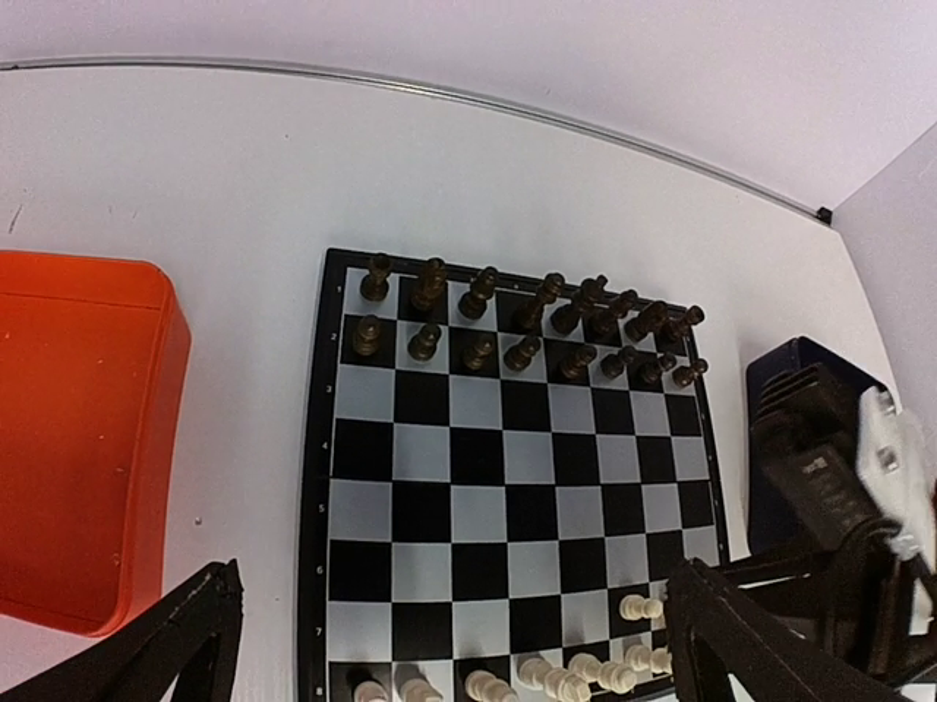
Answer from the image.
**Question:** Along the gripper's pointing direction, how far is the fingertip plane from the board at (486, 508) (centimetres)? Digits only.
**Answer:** 13.6

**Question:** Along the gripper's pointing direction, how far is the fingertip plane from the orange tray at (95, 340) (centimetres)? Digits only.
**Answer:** 16.0

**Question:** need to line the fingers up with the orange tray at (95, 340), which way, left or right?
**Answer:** left

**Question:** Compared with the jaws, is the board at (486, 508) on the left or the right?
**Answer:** right

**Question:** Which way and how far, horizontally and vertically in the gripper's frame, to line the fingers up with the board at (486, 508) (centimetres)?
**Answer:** right by 1.7, down by 10.5

